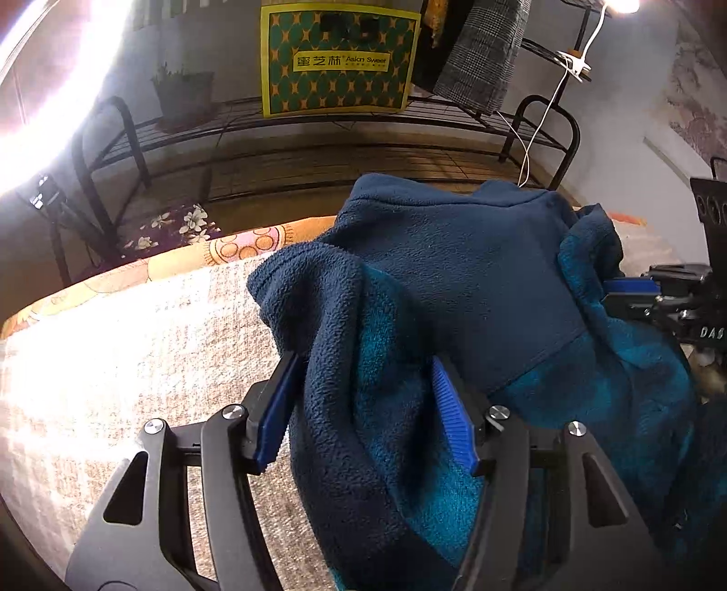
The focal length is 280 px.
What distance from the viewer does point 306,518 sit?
0.086 meters

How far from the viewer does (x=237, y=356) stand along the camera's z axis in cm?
12.5

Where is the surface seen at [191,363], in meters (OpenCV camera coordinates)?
(-0.088, 0.037, 0.119)

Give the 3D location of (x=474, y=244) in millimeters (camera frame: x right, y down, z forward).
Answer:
(63, -26, 151)

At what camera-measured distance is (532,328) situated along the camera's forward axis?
0.127 m

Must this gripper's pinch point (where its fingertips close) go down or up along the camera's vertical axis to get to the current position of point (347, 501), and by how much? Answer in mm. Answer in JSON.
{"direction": "down", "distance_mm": 34}

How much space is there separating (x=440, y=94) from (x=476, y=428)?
0.654 meters

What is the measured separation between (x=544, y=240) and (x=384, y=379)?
5.62 inches

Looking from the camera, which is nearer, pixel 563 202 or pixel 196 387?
pixel 196 387

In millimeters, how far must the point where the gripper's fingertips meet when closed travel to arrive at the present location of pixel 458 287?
60

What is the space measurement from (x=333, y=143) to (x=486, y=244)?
2.821 feet

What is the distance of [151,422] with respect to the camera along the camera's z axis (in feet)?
0.192

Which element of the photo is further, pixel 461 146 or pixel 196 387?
pixel 461 146

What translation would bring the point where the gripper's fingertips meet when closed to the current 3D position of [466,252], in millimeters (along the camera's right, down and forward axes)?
(57, -56, 18)

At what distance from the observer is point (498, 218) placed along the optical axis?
0.164 metres

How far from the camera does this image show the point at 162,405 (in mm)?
102

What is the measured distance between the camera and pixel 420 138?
37.39 inches

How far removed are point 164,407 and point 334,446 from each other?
9.1 cm

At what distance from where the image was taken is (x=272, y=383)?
0.293 ft

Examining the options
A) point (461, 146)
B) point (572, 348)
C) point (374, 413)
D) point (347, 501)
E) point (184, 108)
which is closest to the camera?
point (347, 501)

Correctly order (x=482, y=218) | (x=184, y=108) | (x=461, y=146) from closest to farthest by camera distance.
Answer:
(x=482, y=218) → (x=184, y=108) → (x=461, y=146)

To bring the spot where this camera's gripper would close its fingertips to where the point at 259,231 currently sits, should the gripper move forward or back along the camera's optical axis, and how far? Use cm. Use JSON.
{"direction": "forward", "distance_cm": 5.0}

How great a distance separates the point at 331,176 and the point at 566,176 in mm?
1139

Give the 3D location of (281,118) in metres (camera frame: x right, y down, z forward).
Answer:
(-0.177, -0.364, 0.496)

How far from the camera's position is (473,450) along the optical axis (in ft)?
0.204

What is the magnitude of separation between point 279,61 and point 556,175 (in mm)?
945

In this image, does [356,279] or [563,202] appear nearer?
[356,279]
